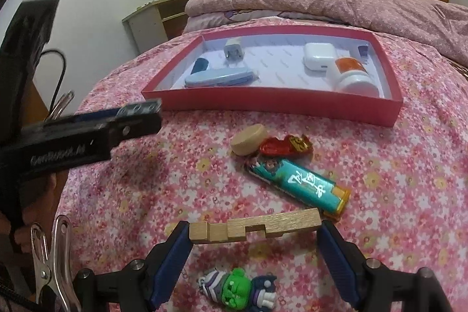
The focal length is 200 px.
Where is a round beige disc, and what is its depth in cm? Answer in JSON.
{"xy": [248, 144], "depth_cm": 14.8}
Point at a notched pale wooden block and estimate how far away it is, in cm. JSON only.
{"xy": [256, 228], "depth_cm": 11.2}
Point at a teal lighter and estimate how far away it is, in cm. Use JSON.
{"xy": [302, 187], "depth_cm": 13.2}
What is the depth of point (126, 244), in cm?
14.1
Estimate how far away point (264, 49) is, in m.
0.263
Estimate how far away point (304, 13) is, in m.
0.556
